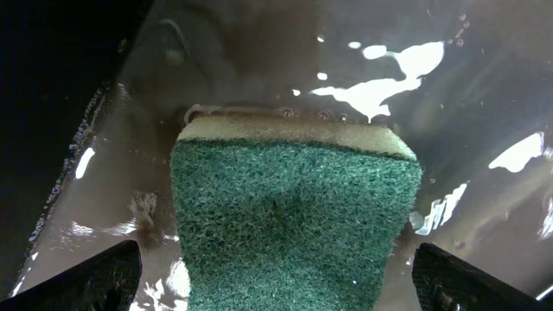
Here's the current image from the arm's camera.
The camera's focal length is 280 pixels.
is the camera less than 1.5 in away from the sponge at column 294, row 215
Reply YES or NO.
NO.
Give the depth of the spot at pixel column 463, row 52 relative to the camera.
3.2 in.
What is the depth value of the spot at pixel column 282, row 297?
3.5 in.
